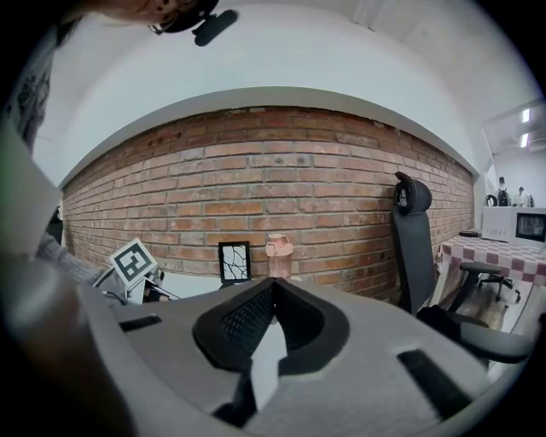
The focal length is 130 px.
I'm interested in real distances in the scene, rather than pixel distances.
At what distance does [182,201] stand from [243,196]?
0.26m

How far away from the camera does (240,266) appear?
435 mm

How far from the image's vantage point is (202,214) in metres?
0.46

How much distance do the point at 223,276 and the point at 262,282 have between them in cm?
40.4

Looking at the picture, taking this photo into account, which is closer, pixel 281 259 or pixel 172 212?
pixel 281 259

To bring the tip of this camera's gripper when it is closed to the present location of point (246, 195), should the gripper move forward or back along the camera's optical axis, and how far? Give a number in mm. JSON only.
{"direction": "forward", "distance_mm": 353}

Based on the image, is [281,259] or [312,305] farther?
[281,259]

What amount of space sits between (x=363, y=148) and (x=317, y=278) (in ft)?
1.95

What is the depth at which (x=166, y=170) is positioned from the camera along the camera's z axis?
17.58 inches

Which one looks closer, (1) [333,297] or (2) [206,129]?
(1) [333,297]

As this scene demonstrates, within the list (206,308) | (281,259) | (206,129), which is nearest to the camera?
(206,308)

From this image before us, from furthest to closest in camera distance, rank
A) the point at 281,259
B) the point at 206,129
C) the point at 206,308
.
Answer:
1. the point at 206,129
2. the point at 281,259
3. the point at 206,308

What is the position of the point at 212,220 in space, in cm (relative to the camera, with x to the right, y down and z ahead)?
(-23.6, 1.9, 45.6)

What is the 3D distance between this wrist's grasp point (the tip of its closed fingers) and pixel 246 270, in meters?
0.37

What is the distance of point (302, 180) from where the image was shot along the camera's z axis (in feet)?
1.52

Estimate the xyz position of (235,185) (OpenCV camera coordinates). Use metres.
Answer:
(-0.146, -0.111, 0.459)

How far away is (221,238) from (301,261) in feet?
1.04

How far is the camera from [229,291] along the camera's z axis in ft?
0.26

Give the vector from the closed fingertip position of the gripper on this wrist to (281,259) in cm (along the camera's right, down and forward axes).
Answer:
(2.4, 7.6, 25.7)

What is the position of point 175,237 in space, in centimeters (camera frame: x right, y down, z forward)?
(-41.5, 9.2, 45.1)

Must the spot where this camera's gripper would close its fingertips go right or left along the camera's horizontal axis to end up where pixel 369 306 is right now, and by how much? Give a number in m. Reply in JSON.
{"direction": "right", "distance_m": 0.059}

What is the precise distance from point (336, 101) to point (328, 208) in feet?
1.38

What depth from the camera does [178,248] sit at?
1.483 feet

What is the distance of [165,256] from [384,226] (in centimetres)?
97.8

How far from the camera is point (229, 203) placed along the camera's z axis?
45.8 centimetres

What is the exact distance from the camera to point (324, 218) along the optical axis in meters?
0.47

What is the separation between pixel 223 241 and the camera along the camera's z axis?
45.8 centimetres
